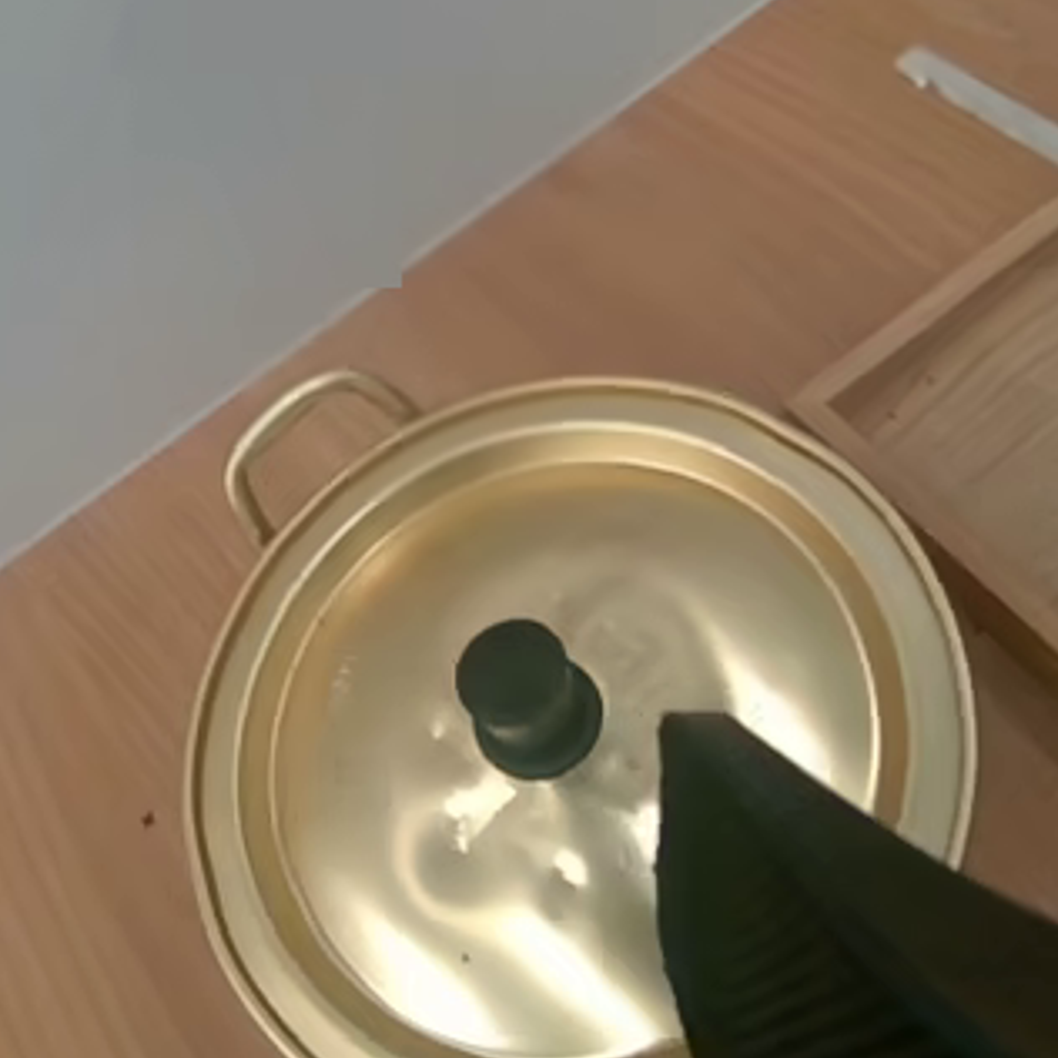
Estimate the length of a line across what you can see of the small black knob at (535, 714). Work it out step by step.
Real span: about 3.4 cm
Edges: (474, 636), (575, 766)
Apparent span = sqrt((575 - 474)^2 + (766 - 636)^2) = 165 px
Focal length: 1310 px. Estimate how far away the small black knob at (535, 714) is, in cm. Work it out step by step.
Distance = focal length * real span / apparent span = 1310 * 3.4 / 165 = 27.0 cm
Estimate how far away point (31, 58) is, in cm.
34.0
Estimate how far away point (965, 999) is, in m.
0.064
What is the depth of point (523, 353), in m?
0.427
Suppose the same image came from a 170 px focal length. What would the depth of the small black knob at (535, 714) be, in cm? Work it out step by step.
Distance = focal length * real span / apparent span = 170 * 3.4 / 165 = 3.5 cm
